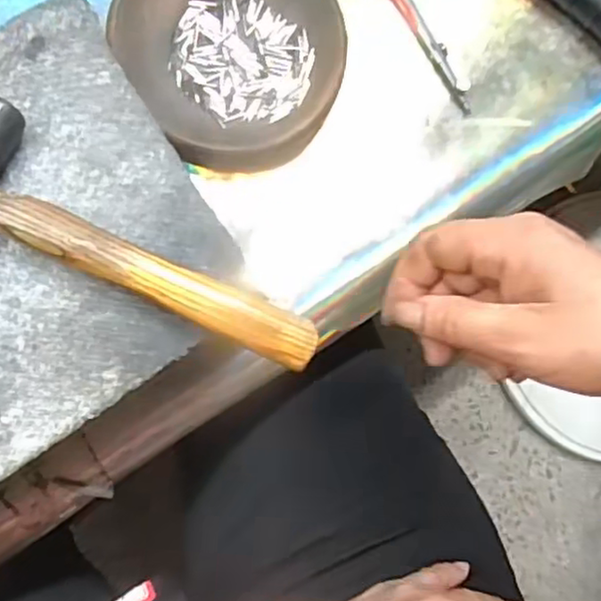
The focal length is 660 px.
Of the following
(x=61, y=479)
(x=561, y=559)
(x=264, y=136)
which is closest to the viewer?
(x=61, y=479)

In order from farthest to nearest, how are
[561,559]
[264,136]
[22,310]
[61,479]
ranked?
1. [561,559]
2. [264,136]
3. [61,479]
4. [22,310]

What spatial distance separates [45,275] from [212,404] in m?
0.111

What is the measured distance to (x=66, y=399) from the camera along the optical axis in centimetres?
24.2

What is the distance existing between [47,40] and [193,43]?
0.287ft

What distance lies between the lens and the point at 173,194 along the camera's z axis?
265 millimetres

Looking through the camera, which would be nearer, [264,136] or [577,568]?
[264,136]

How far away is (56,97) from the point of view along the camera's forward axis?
0.857 feet

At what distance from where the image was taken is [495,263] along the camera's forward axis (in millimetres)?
278

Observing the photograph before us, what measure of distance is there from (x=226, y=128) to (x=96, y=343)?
5.24 inches

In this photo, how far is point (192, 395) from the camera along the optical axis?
1.036 feet

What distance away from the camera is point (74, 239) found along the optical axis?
23.8cm

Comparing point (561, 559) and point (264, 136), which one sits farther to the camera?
point (561, 559)

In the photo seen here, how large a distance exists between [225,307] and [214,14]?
0.559ft

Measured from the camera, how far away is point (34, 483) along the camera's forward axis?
0.936ft

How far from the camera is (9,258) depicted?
0.808 ft

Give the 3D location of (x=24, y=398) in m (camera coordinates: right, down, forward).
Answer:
(-0.105, 0.037, 0.239)

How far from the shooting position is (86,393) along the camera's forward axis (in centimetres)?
24.4

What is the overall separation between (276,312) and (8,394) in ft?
0.351

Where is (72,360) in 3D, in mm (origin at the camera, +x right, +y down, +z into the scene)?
(-88, 23, 246)

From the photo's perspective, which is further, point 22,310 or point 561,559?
point 561,559

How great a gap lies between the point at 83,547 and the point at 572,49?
0.745 meters

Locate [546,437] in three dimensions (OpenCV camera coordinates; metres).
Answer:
(0.325, 0.185, 0.907)
